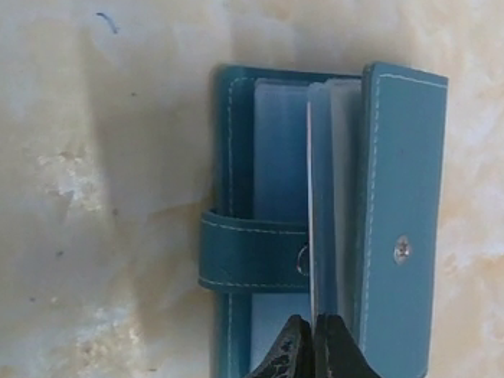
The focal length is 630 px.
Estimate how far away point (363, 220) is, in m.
0.170
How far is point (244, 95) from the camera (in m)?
0.183
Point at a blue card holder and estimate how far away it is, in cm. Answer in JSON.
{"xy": [255, 256], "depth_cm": 17.9}
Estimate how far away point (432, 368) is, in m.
0.261
